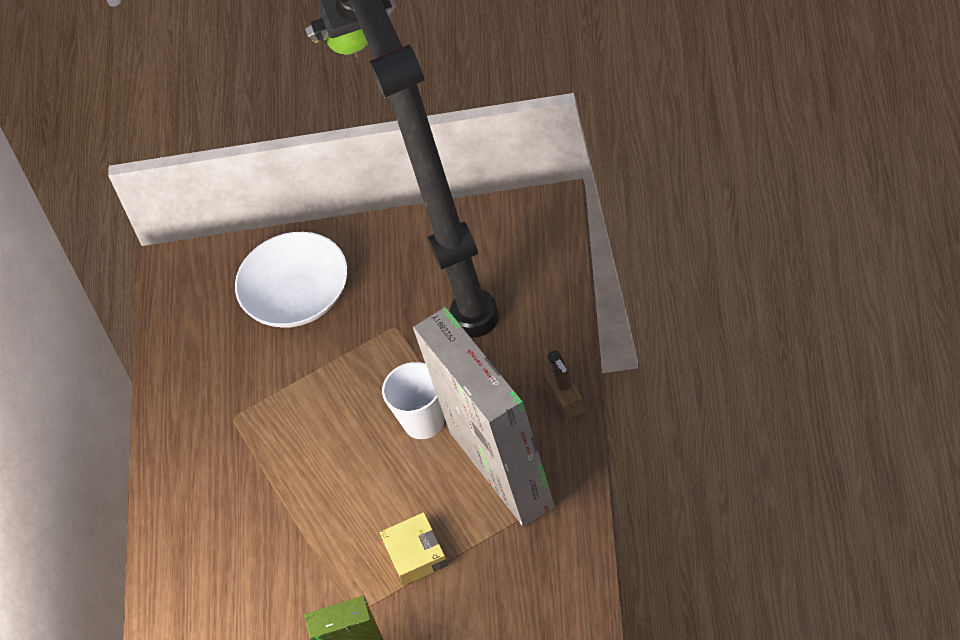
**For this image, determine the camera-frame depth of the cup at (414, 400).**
4.04 m

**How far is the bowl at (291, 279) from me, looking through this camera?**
4.24 m

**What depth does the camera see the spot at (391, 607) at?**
3.87 m

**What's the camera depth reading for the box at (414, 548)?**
3.88 m

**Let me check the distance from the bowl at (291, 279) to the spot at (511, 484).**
0.62 m

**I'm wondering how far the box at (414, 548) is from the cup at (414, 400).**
0.26 m

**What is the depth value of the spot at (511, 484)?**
3.81 m

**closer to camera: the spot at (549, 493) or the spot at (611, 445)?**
The spot at (549, 493)

